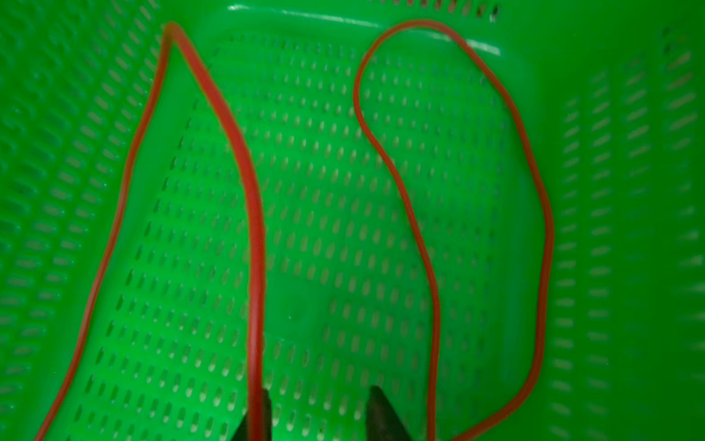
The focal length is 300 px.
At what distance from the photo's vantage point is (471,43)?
0.173 meters

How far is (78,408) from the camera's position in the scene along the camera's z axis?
117mm

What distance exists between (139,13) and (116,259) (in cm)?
11.5

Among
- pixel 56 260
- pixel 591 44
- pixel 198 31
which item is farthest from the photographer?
pixel 198 31

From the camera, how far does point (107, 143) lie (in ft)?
0.437

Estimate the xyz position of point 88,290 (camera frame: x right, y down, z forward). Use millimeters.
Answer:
(-126, 31, 128)

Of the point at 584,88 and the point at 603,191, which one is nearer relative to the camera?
the point at 603,191

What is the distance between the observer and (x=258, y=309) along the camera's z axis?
6.0 cm

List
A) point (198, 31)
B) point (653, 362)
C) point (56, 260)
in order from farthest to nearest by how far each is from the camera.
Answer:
1. point (198, 31)
2. point (56, 260)
3. point (653, 362)

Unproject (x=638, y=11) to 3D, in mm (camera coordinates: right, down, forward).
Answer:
(103, -71, 129)

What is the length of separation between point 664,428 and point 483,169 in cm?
10.4

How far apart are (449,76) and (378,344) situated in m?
0.134

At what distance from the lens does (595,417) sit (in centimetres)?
10.5

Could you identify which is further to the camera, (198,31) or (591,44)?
(198,31)

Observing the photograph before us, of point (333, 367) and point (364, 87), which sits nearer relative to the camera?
point (333, 367)

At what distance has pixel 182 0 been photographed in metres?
0.157

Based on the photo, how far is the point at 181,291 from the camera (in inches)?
5.31

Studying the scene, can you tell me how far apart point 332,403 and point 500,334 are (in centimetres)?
7.7

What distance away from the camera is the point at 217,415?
12.2 cm

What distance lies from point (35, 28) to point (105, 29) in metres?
0.029

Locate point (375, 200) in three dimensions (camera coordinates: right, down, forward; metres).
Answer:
(0.010, -0.009, 0.152)

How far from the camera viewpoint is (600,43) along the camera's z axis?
141 mm

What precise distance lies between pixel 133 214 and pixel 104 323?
0.166ft
